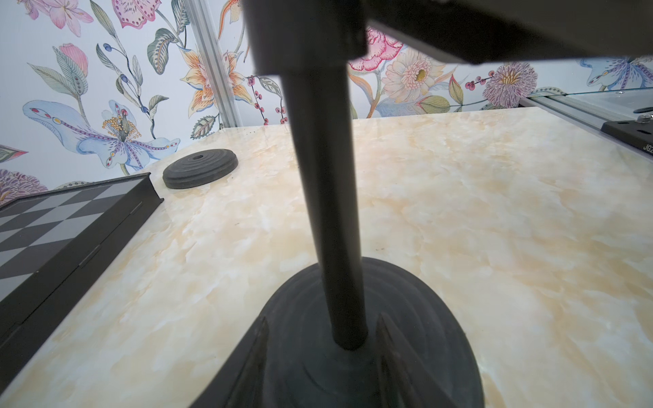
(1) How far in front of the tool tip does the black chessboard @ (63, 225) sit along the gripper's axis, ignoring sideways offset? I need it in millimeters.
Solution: 109
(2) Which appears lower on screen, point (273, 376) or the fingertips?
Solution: point (273, 376)
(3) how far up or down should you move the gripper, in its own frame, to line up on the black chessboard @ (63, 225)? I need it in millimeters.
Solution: 24 down
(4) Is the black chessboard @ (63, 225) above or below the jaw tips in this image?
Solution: above
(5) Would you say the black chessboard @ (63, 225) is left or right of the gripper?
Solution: left
